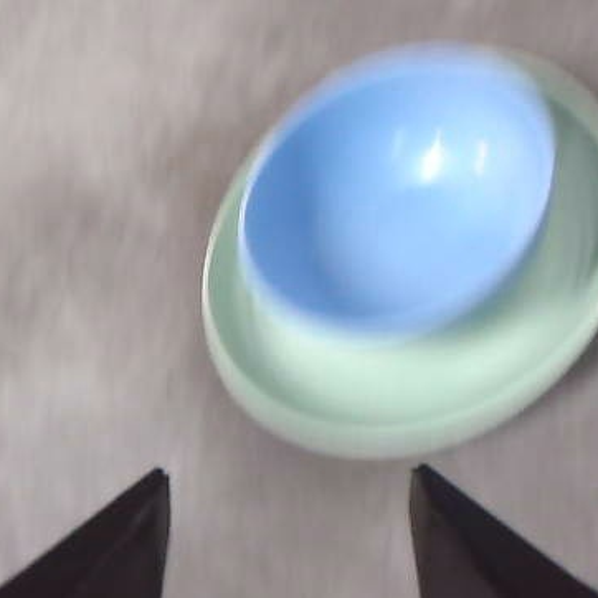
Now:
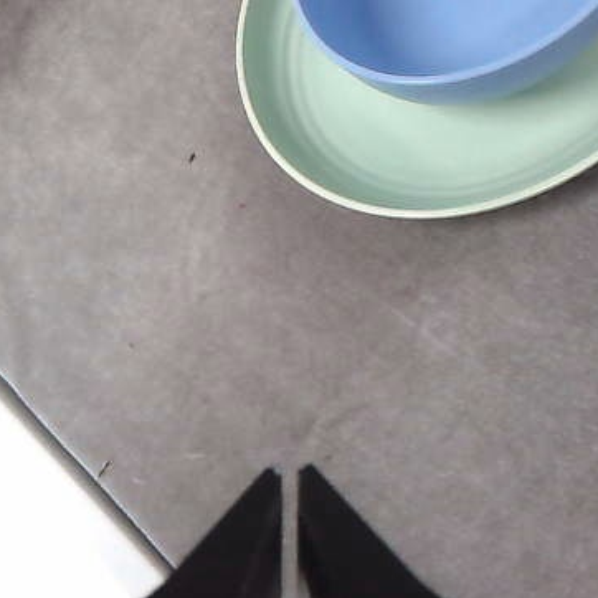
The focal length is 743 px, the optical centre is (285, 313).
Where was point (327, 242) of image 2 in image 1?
[298, 464]
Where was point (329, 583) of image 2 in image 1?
on the gripper
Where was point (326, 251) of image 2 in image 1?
[297, 475]
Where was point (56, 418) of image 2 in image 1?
out of view
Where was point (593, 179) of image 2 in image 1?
[537, 400]
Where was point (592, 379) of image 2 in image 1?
out of view
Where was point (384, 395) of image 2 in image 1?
out of view
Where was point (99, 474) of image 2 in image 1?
out of view
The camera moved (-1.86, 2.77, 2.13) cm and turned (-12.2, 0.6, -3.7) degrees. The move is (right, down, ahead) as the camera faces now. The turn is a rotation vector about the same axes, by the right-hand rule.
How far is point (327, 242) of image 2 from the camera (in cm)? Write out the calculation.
In image 1: (298, 464)
Lens distortion: small
Corrected for the turn = (298, 464) rotated by (12.2, -0.6, 3.7) degrees = (285, 304)
Parallax in y = 304 - 242 = 62 px
Pixels from centre = 304 - 313 = -9 px
Depth = (focal length * move down - pixels from centre * move ahead) / parallax = (743 * 2.77 - (-9) * 2.13) / 62 = (2058.11 - (-19.17)) / 62 = 2077.28 / 62 = 33.5 cm
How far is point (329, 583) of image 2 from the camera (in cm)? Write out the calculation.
In image 1: it moves with the camera, so can't triangulate
Depth by eye ~ 8.6 cm
